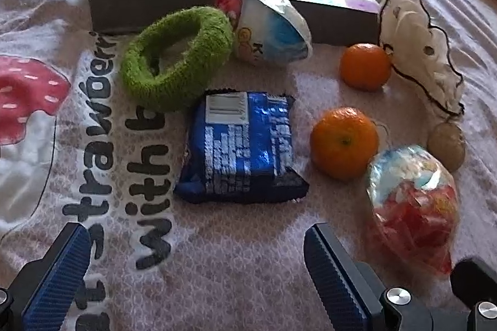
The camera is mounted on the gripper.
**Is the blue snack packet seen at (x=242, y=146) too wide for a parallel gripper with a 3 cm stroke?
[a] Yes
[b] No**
a

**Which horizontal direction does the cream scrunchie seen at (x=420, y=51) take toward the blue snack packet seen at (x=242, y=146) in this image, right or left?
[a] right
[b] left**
b

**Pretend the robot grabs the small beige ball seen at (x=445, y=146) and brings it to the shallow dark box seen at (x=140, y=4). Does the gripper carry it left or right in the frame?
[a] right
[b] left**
b

